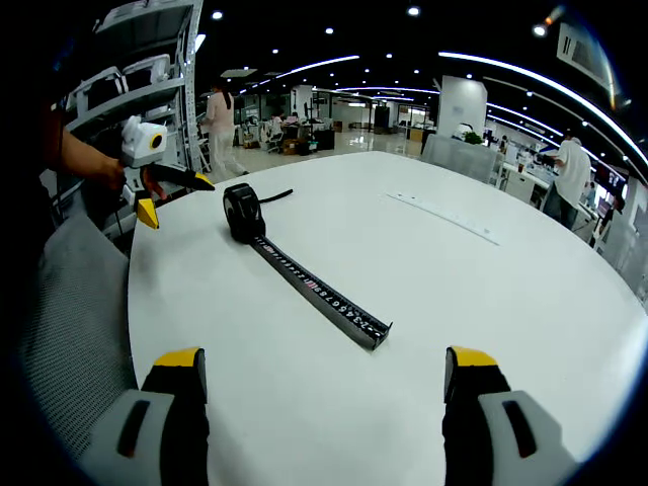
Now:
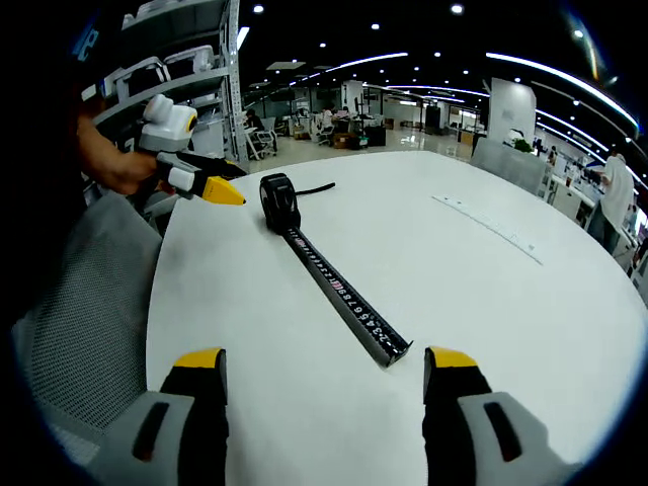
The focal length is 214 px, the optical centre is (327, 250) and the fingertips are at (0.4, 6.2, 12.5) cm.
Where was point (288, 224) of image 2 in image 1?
[254, 232]
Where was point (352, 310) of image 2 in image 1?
[331, 304]
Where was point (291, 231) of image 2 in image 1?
[257, 239]
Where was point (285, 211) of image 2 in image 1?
[250, 219]
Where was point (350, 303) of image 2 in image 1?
[327, 298]
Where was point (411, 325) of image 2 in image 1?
[385, 312]
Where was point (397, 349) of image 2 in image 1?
[379, 332]
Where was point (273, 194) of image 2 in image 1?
[238, 204]
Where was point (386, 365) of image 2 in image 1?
[371, 348]
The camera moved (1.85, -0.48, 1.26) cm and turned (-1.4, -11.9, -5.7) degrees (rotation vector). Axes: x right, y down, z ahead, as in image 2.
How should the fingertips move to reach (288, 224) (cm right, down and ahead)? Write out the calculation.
Same point in image 1: (254, 232)
Lens distortion: too large to triangulate
Estimated depth: about 32.7 cm
Right of the camera: about -6.2 cm
Down from the camera: about -4.1 cm
From the fingertips = (right, down, depth) - fingertips = (-6.2, -4.1, 32.7) - (0.4, 6.2, 12.5) = (-6.6, -10.3, 20.2) cm
Between the fingers? no
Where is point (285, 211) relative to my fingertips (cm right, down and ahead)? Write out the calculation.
Same point in image 1: (250, 219)
Lens distortion: too large to triangulate
Estimated depth: about 31.7 cm
Right of the camera: about -6.5 cm
Down from the camera: about -6.0 cm
From the fingertips = (right, down, depth) - fingertips = (-6.5, -6.0, 31.7) - (0.4, 6.2, 12.5) = (-6.9, -12.2, 19.2) cm
Between the fingers? no
